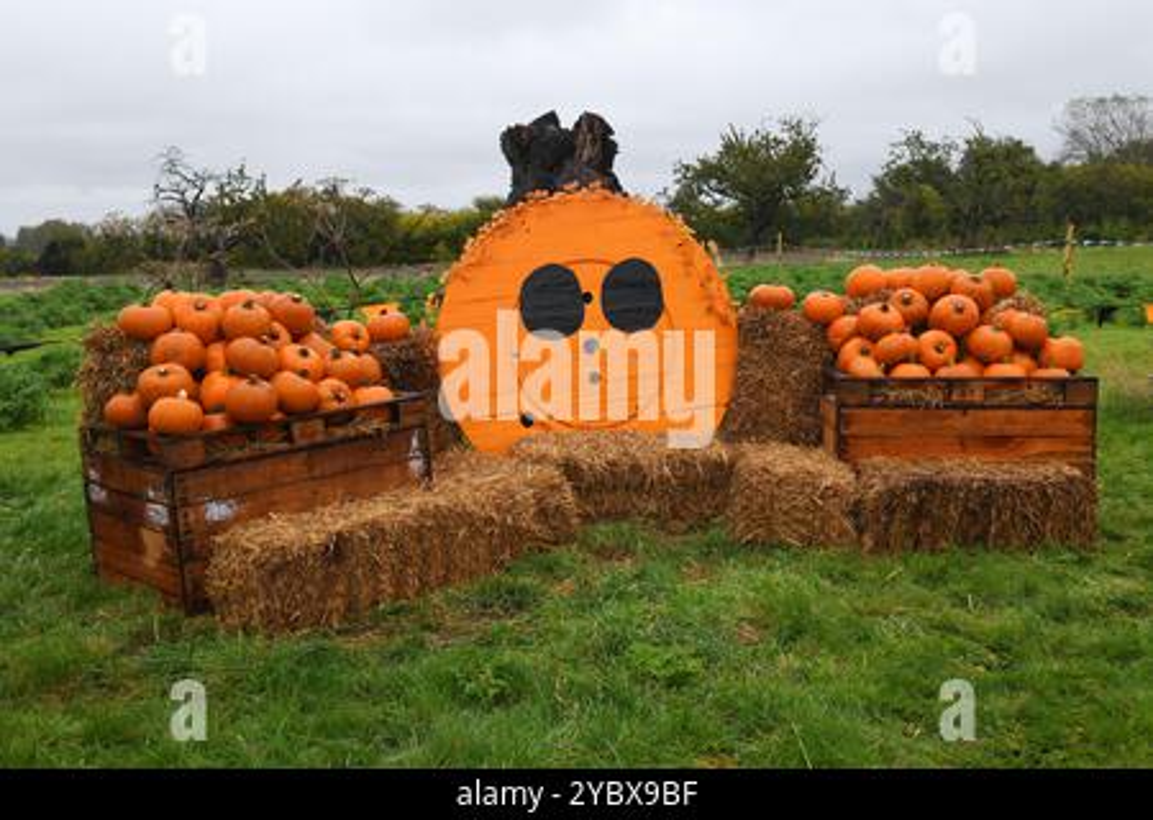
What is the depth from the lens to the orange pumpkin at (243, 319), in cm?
542.2
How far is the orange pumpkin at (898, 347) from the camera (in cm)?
630.9
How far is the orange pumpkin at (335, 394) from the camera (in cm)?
556.4
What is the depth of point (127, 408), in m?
5.172
